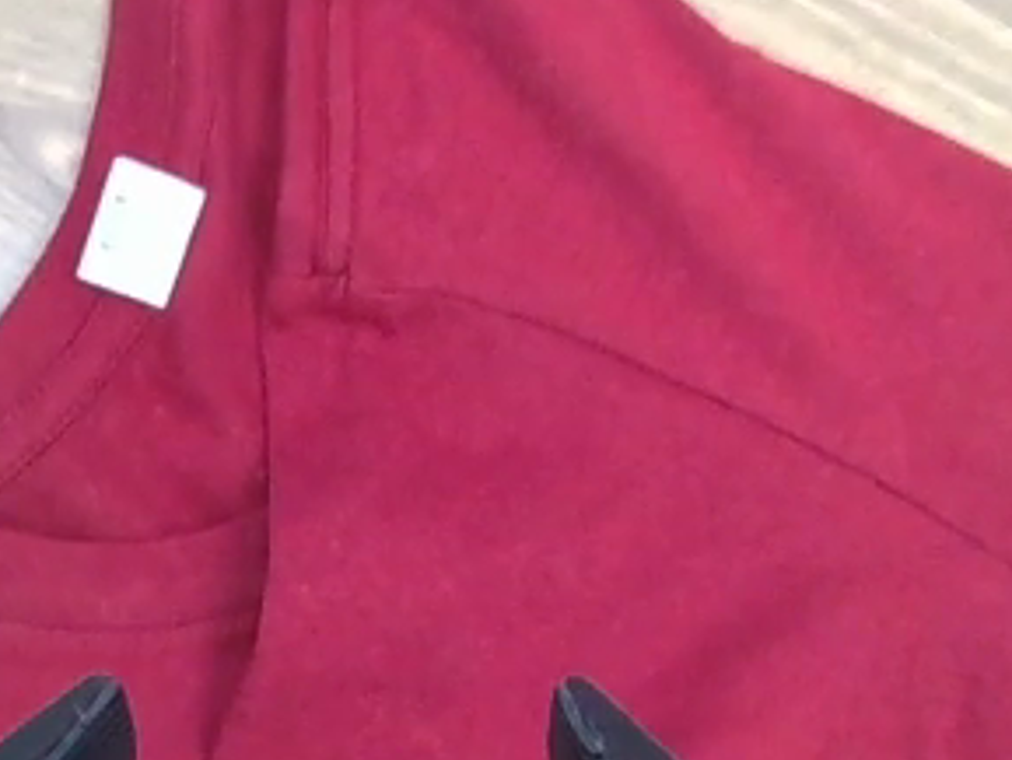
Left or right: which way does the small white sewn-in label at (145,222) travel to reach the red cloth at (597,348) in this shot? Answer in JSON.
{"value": "right"}
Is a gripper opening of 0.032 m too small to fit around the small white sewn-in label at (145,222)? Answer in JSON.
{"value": false}
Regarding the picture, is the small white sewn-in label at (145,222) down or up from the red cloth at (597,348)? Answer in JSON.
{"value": "up"}
